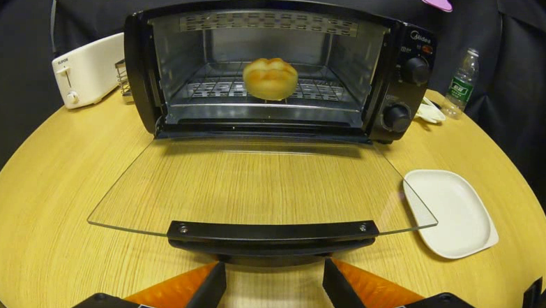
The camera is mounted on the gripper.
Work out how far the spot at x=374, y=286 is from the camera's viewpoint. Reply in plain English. The spot at x=374, y=286 sits about 9.0 cm away.
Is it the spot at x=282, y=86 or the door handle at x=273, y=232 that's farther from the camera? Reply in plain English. The farther one is the spot at x=282, y=86.
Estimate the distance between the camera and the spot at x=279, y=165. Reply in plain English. 24.9 cm.
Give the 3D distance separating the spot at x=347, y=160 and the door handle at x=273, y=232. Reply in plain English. Approximately 16.6 cm.
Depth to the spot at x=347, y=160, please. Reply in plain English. I'd estimate 25.9 cm.
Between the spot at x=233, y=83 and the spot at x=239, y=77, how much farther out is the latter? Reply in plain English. I'd say 5.6 cm.
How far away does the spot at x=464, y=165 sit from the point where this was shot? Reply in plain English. About 26.2 cm from the camera.
